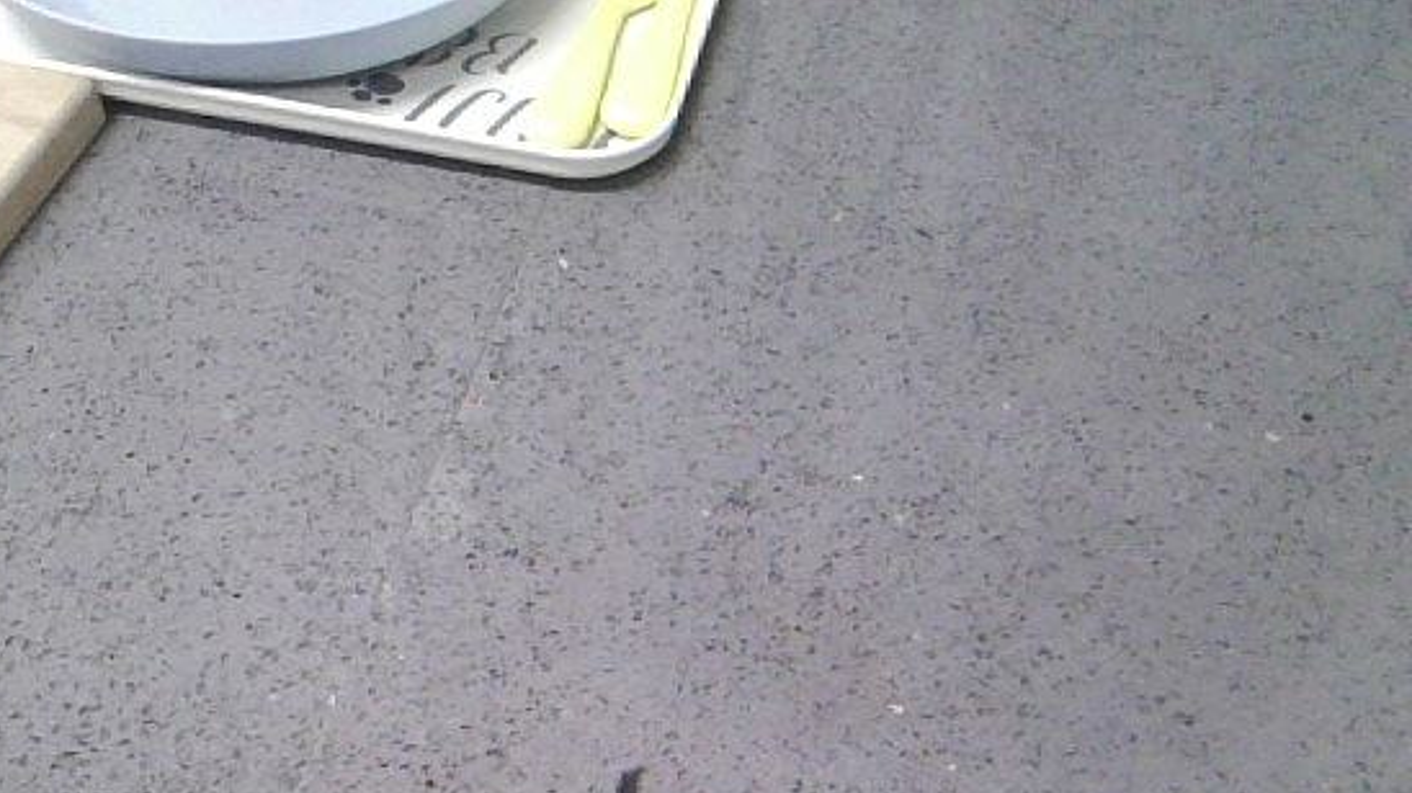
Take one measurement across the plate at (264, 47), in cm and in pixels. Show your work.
Physical size: about 13.8 cm
Opposite edges: (39, 39), (444, 39)
Size in pixels = 444 - 39 = 405 px
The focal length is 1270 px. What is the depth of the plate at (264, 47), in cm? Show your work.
Depth = focal length * physical size / size in pixels = 1270 * 13.8 / 405 = 43.3 cm
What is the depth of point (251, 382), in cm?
36.6
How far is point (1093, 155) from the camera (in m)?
0.438
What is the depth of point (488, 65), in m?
0.459
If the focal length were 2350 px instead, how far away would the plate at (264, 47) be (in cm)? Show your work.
Depth = focal length * physical size / size in pixels = 2350 * 13.8 / 405 = 80.1 cm
